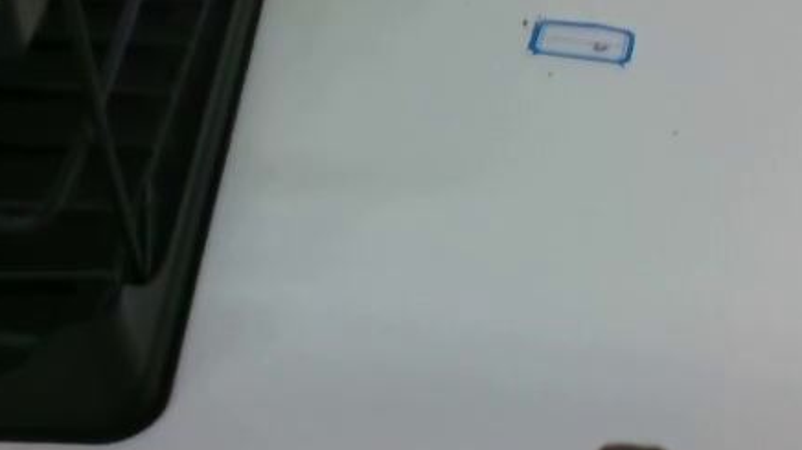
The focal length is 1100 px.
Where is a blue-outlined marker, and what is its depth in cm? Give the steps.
Pixel: (582, 41)
Endpoints: (532, 34), (634, 48)
Size in the image = sqrt((634 - 532)^2 + (48 - 34)^2) = 103 px
True size: about 3.8 cm
Distance = focal length * true size / size in the image = 1100 * 3.8 / 103 = 40.6 cm
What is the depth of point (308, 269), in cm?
33.8
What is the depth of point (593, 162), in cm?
37.1
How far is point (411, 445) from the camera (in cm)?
29.1
